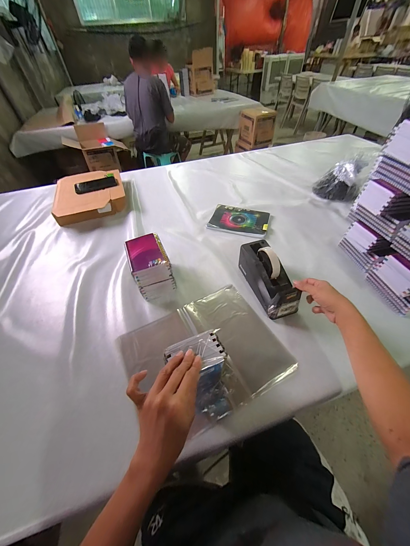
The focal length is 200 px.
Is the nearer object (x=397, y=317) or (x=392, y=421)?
(x=392, y=421)

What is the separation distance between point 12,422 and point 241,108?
2793 millimetres

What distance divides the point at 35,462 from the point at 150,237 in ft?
1.629

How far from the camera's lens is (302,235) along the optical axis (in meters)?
0.720

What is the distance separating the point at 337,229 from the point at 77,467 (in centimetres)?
91.9

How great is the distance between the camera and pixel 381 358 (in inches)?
12.43

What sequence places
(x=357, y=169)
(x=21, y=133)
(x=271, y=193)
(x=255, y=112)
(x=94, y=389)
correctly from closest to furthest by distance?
(x=94, y=389), (x=357, y=169), (x=271, y=193), (x=21, y=133), (x=255, y=112)

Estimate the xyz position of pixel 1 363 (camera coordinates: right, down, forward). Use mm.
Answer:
(-450, 202, 448)

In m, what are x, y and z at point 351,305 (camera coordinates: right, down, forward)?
(0.269, 0.060, 0.371)

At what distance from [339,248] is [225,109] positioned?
2.247 m

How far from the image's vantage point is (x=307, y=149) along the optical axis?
1.309 metres

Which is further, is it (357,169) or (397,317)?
(357,169)

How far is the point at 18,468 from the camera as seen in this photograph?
1.118 feet

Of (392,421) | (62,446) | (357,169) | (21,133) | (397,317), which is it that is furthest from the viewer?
(21,133)

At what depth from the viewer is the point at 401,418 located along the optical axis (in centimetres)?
27.2

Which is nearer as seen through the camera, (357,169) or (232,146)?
(357,169)

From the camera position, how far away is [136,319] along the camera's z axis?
535mm

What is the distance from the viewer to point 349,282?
1.836 ft

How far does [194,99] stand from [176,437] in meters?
2.868

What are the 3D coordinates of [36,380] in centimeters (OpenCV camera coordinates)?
(-35.9, 23.1, 43.1)

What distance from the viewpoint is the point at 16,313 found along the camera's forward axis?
0.538 meters

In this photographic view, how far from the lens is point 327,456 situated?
0.926 metres

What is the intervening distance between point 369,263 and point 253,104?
2.377m
